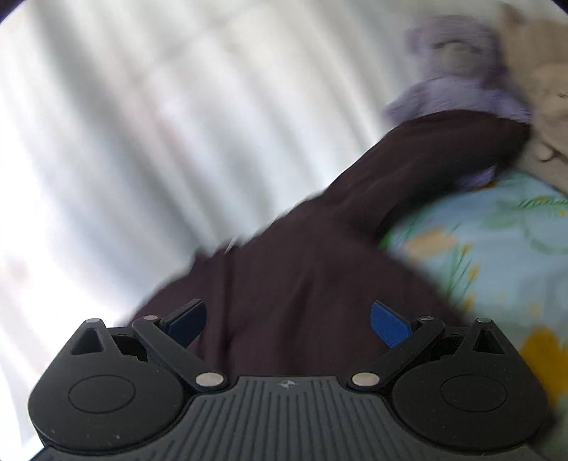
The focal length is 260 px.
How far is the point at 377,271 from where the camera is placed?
0.280 meters

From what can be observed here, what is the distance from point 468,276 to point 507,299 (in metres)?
0.055

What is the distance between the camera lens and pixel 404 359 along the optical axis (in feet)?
0.210

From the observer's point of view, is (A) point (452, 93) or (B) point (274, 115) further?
(B) point (274, 115)

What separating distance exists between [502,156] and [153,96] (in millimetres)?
692

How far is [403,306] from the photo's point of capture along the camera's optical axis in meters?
0.229

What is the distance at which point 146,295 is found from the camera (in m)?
0.737

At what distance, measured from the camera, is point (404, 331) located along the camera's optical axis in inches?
3.73

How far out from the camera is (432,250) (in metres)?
0.288

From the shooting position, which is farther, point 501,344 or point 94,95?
point 94,95

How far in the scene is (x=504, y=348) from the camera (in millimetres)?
61

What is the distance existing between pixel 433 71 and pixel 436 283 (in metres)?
0.388

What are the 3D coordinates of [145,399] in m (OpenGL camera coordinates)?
(-0.031, -0.034, -0.045)

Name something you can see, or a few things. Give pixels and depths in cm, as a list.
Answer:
- purple teddy bear (458,82): 31.7 cm

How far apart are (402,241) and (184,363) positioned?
327 mm

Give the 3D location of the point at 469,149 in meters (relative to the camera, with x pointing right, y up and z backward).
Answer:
(0.247, 0.129, -0.286)

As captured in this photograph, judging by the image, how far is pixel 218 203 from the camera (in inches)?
25.87

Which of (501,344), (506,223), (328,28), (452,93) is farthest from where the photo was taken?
(328,28)
